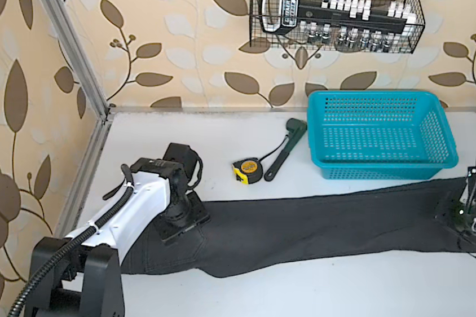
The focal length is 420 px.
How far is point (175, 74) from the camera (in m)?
1.167
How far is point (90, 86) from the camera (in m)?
1.185
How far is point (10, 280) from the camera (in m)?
0.864
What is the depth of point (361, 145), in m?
1.146
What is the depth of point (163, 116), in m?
1.218
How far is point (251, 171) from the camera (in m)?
1.055
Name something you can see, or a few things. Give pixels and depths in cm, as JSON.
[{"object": "dark green handled tool", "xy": [295, 127], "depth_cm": 116.9}, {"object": "rear black wire basket", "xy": [305, 1], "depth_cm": 85.8}, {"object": "yellow black tape measure", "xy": [247, 171], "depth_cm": 105.4}, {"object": "black socket set holder", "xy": [325, 19], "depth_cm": 87.2}]
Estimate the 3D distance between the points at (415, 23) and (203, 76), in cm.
59.3
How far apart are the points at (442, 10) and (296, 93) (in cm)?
43.8
